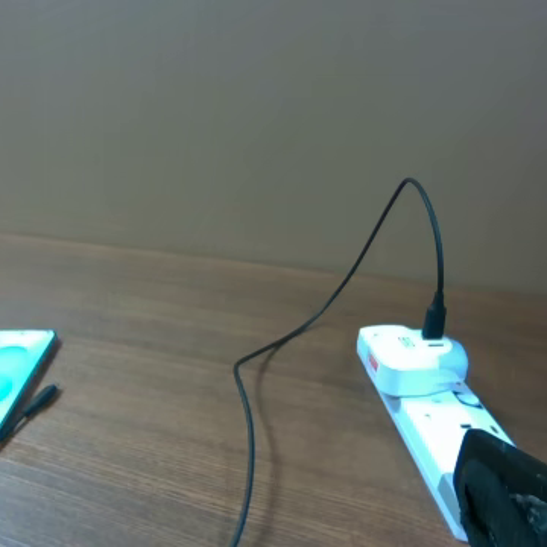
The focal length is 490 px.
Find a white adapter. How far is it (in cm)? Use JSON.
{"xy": [415, 366], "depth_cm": 35.2}
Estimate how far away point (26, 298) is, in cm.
56.2
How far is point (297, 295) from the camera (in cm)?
56.4
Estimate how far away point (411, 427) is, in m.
0.34
